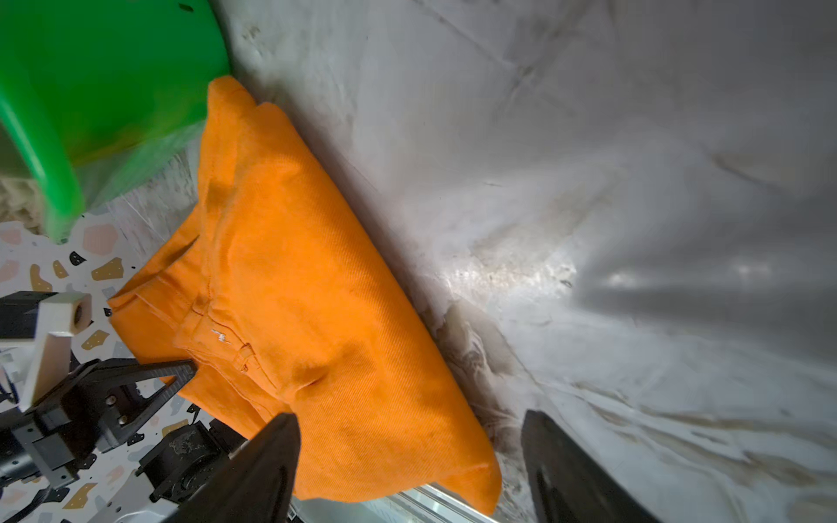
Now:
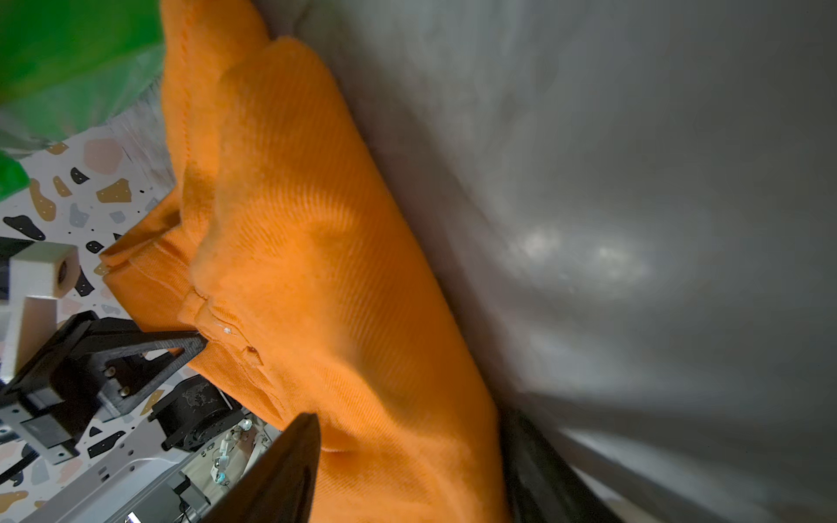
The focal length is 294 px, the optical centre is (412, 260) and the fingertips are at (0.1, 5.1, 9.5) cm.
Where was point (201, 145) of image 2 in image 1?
[222, 165]
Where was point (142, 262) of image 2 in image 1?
[147, 293]
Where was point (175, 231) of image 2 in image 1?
[176, 263]
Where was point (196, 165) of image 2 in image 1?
[217, 179]
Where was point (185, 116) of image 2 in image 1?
[213, 148]
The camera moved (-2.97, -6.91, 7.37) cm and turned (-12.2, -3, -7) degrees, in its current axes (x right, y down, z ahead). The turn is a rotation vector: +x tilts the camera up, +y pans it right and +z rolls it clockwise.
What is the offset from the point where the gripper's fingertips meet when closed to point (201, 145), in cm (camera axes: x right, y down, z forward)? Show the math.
Same point in image 1: (222, 165)
Lens distortion: small
With the camera's turn undone = (222, 165) rotated by (12.2, 3, 7) degrees = (242, 70)
Disparity in y = 70 − 145 = -75 px
Pixels from centre = 70 − 260 = -190 px
Depth = (focal length × move down − pixels from centre × move ahead) ÷ disparity = (294 × (-6.91) − (-190) × 7.37) ÷ (-75) = (-2031.54 − (-1400.3)) ÷ (-75) = -631.24 ÷ (-75) = 8.4 cm
Right of the camera ≈ -6.1 cm
Down from the camera ≈ -3.1 cm
Offset = (right, down, depth) − fingertips = (-6.1, -3.1, 8.4) − (0.1, 5.1, 9.5) = (-6.2, -8.2, -1.1) cm
Between the fingers? no
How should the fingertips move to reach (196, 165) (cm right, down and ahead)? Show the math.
Same point in image 1: (217, 179)
Lens distortion: small
With the camera's turn undone = (217, 179) rotated by (12.2, 3, 7) degrees = (237, 86)
Disparity in y = 86 − 165 = -79 px
Pixels from centre = 86 − 260 = -174 px
Depth = (focal length × move down − pixels from centre × move ahead) ÷ disparity = (294 × (-6.91) − (-174) × 7.37) ÷ (-79) = (-2031.54 − (-1282.38)) ÷ (-79) = -749.16 ÷ (-79) = 9.5 cm
Right of the camera ≈ -7.0 cm
Down from the camera ≈ -2.9 cm
Offset = (right, down, depth) − fingertips = (-7.0, -2.9, 9.5) − (0.1, 5.1, 9.5) = (-7.1, -8.0, 0.0) cm
Between the fingers? no
